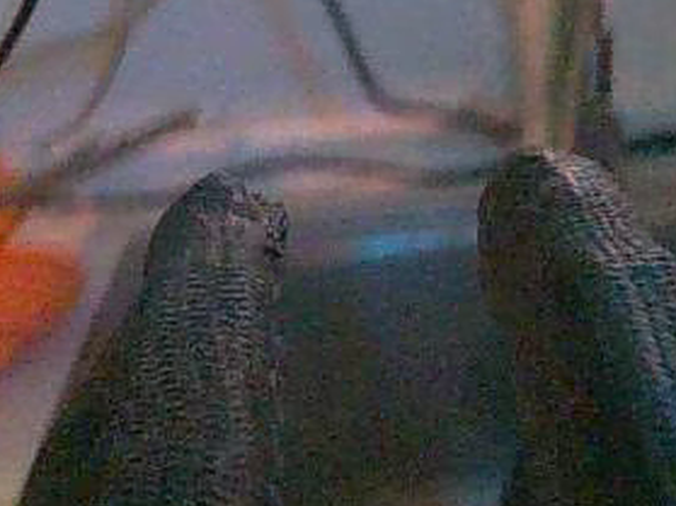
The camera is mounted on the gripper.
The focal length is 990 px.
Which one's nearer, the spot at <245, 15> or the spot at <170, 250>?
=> the spot at <170, 250>
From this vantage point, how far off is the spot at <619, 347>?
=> 2.8 inches
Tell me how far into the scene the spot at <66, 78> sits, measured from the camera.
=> 21.7 inches
